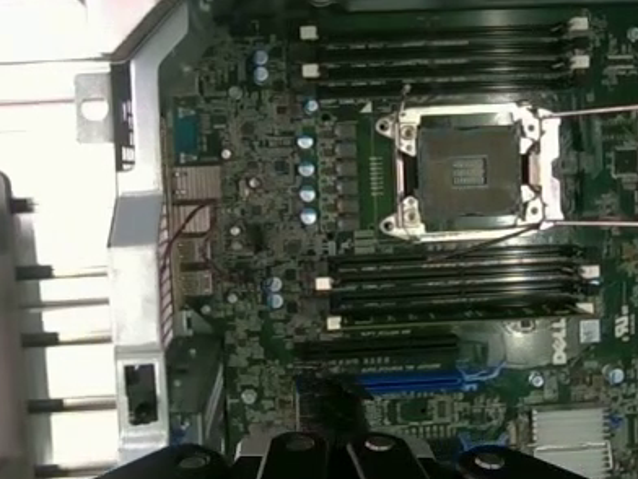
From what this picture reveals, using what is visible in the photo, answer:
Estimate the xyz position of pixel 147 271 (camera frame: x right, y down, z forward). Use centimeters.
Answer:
(-5.5, 1.0, 20.6)

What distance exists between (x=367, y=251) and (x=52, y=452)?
0.722 ft

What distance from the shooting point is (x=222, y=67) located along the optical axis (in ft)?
1.136

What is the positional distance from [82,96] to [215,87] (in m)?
0.138

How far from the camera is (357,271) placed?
1.176ft

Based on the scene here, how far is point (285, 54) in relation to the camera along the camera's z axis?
0.347m

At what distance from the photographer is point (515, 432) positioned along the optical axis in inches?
14.76

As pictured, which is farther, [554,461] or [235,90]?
[554,461]

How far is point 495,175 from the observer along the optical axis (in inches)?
14.14

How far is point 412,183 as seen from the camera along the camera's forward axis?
0.356 meters

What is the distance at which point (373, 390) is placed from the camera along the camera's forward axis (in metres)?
0.363

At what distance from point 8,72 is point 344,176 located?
203mm

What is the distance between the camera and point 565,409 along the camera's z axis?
14.69 inches

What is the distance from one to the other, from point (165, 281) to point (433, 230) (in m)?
0.187

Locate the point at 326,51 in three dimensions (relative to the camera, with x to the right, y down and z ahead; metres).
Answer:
(0.004, -0.103, 0.344)

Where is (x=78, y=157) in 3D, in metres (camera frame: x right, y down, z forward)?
(-0.139, -0.048, 0.365)

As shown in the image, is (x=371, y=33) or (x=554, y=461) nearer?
(x=371, y=33)

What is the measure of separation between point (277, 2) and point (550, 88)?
0.159 m

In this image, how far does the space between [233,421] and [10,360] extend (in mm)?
134

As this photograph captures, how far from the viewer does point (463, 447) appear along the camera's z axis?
0.374 m
